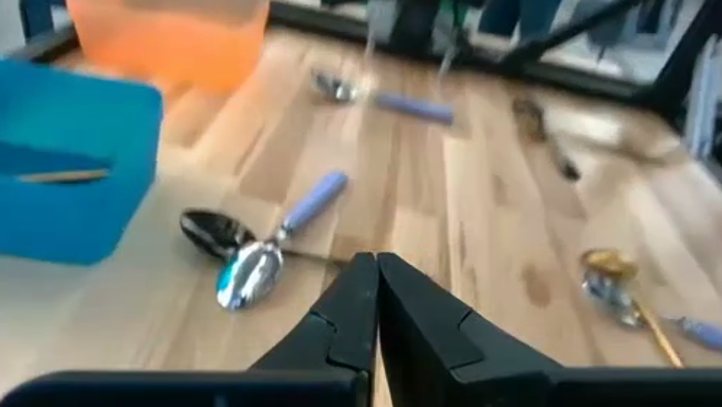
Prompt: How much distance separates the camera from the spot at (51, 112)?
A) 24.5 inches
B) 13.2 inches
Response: B)

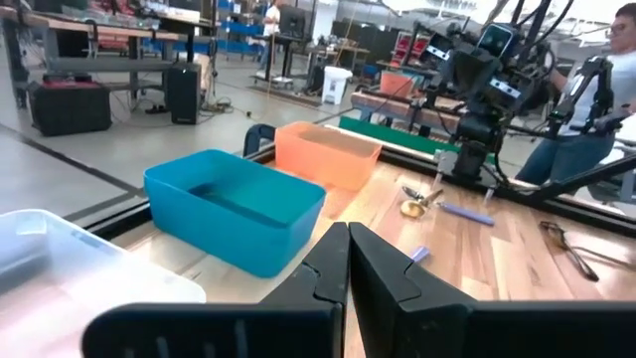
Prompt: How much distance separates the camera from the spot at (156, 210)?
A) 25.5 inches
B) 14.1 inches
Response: B)

